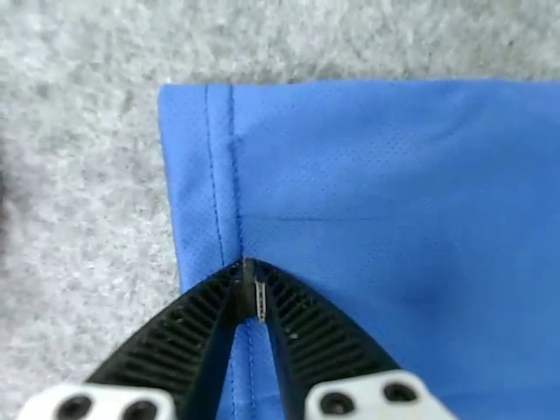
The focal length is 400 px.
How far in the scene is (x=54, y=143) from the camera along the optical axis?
0.381 ft

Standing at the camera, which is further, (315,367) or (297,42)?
(297,42)

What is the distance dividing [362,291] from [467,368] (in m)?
0.045

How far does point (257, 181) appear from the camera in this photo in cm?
11.4

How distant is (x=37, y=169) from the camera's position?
0.118 meters

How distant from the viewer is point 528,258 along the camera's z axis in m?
0.122

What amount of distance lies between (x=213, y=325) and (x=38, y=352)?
0.246 ft

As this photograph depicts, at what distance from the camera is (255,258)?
4.78 inches

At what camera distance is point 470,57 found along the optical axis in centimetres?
11.3

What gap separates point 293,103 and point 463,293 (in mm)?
79

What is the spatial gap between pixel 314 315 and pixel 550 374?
0.303 feet

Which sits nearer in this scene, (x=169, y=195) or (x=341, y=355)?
(x=341, y=355)

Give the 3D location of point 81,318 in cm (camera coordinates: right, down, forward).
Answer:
(-6.1, 3.7, 13.0)

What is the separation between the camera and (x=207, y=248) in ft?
0.388

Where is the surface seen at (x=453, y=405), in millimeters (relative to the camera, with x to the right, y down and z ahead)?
(61, 67, 133)

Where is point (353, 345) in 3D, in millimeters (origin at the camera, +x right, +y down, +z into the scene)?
(19, 31, 89)

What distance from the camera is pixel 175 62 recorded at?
11.2 centimetres

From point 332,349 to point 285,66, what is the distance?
0.075 meters

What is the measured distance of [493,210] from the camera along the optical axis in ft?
0.390

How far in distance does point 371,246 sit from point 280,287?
0.031 metres

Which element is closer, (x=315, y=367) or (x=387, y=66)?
(x=315, y=367)
